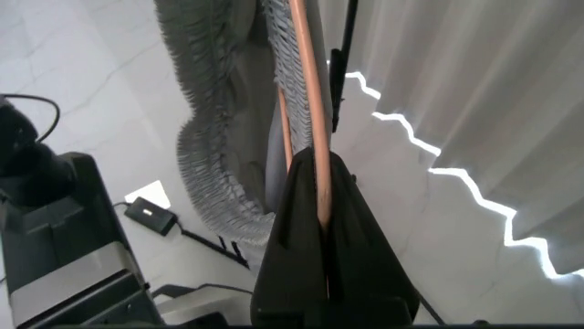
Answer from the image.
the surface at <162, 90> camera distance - 167.5 cm
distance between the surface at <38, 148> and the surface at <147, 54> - 168.5 cm
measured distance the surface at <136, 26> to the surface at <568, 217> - 253.5 cm
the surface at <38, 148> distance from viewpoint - 40.9 cm
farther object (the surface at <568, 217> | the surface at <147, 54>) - the surface at <147, 54>
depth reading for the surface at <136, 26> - 205.5 cm
